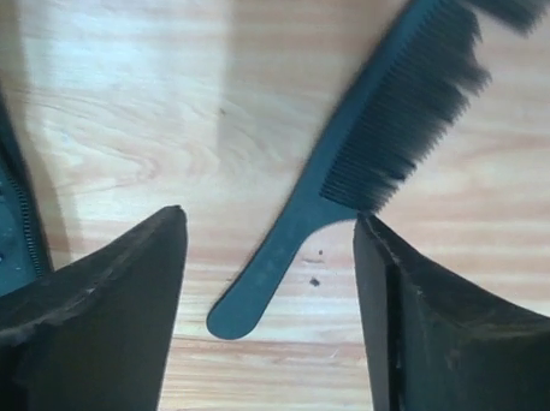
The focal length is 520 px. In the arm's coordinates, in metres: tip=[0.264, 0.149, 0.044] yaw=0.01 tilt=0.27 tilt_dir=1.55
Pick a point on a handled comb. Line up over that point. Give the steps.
Handled comb: pixel (410, 102)
Where the gripper would land: (270, 158)
Offset right in the picture ≈ 0.044 m
Offset up in the picture ≈ 0.021 m
Picture right, in the arm's axes = (cos(yaw), sin(yaw)) = (cos(0.01), sin(0.01)) = (1.000, 0.010)
Picture up, in the arm's axes = (-sin(yaw), cos(yaw)) = (-0.010, 1.000)
Move = offset right · picture right + offset up · picture up = 0.044 · (1.000, 0.010) + 0.021 · (-0.010, 1.000) = (0.044, 0.021) m
New position = tip + move = (0.264, 0.149) + (0.044, 0.021) = (0.308, 0.170) m
Length of the move = √(0.044² + 0.021²) = 0.049 m
Already lined up (within 0.02 m)? 0.049 ≥ 0.02, so no
